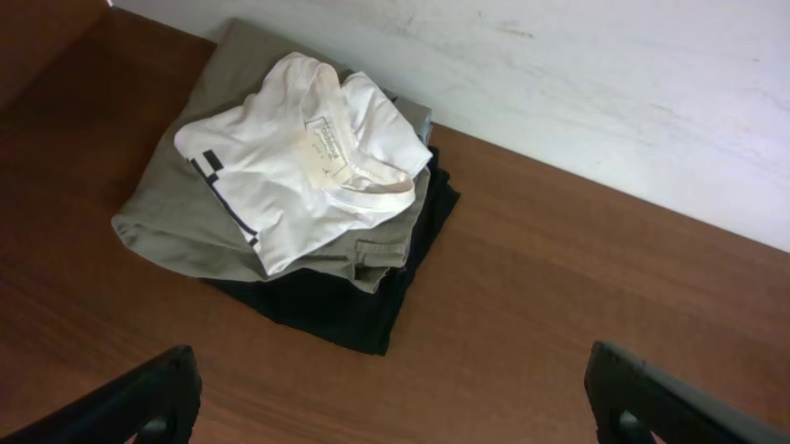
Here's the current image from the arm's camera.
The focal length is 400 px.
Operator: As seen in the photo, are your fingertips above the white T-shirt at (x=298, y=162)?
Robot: No
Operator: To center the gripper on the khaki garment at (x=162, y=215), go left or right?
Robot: left
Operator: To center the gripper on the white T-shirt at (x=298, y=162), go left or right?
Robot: left
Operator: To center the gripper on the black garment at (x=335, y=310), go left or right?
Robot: left
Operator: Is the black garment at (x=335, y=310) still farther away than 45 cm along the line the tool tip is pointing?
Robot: No
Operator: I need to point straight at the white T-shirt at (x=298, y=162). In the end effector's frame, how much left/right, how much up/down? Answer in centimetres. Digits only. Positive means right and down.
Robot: (-9.9, 5.0)
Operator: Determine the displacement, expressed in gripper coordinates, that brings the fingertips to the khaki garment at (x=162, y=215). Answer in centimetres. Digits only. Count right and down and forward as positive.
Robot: (-22.2, 8.7, 27.1)
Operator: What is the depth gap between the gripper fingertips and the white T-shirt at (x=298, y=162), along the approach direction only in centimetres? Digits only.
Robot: 31.9
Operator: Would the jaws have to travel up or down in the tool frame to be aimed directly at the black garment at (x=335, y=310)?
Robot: down
